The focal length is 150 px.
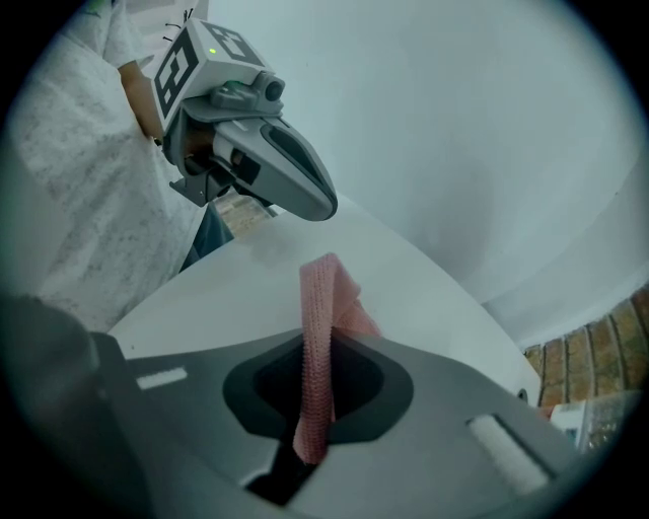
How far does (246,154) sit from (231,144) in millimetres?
13

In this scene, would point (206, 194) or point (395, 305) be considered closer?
point (206, 194)

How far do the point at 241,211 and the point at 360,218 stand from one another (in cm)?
162.3

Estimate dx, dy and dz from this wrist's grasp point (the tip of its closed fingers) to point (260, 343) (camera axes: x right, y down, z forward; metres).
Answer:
(-0.030, -0.003, -0.031)

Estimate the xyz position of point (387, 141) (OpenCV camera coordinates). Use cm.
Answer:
(14.2, -25.7, 28.6)

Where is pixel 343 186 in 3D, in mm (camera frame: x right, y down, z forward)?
(51, -198, 417)

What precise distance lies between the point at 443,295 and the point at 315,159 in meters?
0.231

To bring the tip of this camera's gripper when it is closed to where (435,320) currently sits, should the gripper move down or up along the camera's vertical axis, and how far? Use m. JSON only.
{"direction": "down", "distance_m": 0.028}

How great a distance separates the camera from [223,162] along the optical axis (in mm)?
87

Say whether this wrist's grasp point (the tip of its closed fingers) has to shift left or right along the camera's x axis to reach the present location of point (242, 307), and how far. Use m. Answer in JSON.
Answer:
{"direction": "left", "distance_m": 0.077}

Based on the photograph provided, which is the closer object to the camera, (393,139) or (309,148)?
(309,148)

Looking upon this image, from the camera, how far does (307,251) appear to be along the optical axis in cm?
19.0

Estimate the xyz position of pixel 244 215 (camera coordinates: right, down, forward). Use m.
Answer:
(-0.837, -0.409, 1.459)

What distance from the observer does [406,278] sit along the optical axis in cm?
18.5

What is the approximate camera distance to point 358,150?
34.1cm

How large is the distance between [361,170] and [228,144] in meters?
0.354

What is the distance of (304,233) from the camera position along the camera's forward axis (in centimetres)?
20.7

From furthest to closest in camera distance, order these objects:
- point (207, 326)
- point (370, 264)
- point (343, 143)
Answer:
point (343, 143)
point (370, 264)
point (207, 326)

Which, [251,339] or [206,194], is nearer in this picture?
[206,194]

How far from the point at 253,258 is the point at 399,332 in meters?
0.186

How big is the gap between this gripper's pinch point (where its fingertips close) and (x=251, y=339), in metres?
0.069

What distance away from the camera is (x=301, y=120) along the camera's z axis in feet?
1.290

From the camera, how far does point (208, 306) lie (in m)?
0.133

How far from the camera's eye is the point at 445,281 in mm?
192

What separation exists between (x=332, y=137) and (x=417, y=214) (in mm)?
308

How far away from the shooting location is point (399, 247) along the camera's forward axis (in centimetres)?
21.5

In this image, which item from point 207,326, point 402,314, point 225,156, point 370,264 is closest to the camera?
point 225,156
